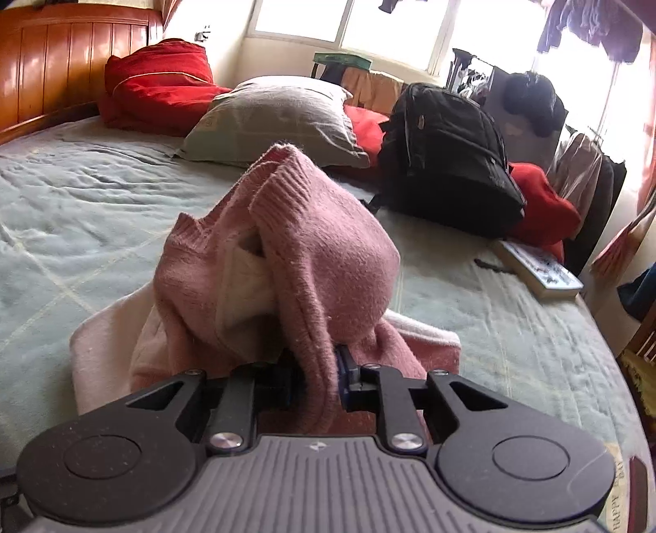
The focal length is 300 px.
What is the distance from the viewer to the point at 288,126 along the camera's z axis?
63.1 centimetres

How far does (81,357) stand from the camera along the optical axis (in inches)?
6.70

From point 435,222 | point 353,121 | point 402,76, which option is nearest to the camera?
point 435,222

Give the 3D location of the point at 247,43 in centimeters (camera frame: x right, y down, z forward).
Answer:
(-60.2, -204.9, 196.9)

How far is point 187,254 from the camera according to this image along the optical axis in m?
0.150

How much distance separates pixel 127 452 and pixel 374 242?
0.441 feet

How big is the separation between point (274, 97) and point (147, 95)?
0.438 meters

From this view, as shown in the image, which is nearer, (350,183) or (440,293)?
(440,293)

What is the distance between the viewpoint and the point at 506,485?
40 mm

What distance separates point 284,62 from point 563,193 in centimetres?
227.6

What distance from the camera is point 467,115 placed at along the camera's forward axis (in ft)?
1.959

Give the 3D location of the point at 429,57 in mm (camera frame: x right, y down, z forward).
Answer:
(891, -1785, 1815)

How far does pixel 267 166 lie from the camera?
0.131m

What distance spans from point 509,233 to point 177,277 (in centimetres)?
86.1

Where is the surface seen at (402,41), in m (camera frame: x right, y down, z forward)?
(0.677, -1.906, 1.787)

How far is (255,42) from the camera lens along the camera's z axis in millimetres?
1957

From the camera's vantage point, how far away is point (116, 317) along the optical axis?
200 mm

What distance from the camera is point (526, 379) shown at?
31.0 cm

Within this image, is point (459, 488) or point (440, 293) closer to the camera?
point (459, 488)

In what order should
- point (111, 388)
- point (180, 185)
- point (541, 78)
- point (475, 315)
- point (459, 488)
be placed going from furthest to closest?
point (541, 78)
point (180, 185)
point (475, 315)
point (111, 388)
point (459, 488)

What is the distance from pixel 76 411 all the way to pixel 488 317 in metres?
0.492

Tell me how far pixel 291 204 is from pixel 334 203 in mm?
24

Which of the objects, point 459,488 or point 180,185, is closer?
point 459,488
